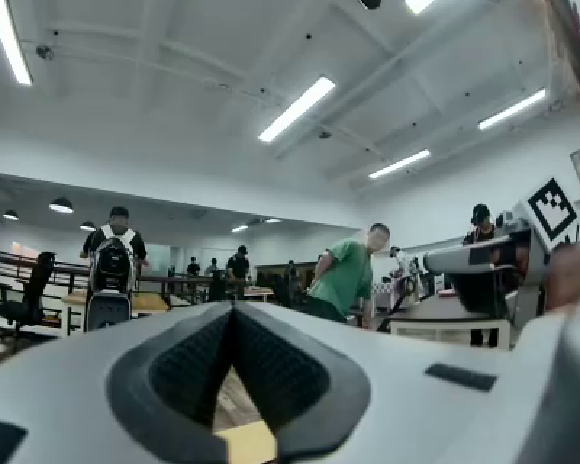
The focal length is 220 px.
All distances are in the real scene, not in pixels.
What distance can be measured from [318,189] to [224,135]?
7.906 ft

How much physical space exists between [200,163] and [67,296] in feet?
8.896

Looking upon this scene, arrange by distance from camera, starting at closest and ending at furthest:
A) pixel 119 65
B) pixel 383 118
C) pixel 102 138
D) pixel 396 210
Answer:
pixel 119 65 < pixel 102 138 < pixel 383 118 < pixel 396 210

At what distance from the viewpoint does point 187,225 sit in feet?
15.598

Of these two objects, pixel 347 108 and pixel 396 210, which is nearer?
pixel 347 108

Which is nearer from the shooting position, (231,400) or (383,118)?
(231,400)

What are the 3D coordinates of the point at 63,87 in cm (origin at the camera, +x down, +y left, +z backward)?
(-208.6, 323.0, -164.2)

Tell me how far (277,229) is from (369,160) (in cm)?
262.0

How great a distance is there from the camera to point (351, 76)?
267.7cm

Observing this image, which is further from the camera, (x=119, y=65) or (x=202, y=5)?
(x=119, y=65)

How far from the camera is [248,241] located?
5126 mm

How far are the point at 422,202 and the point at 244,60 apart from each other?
4.647 meters

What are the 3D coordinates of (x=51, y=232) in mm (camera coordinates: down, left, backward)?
(287, 5994, -3548)

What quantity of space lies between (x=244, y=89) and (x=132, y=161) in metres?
2.011

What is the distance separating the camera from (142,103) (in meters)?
2.497

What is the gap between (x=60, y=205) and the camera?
8.771 ft

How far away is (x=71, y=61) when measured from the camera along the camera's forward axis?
1.374m

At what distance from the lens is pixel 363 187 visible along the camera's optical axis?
566.2 centimetres

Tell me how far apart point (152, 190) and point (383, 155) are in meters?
4.344

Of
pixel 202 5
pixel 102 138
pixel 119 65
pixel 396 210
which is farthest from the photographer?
pixel 396 210

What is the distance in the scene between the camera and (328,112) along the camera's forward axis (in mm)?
3145

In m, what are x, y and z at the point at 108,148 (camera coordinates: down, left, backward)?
(-1.184, 2.619, -2.314)

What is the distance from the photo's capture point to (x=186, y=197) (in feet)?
9.958
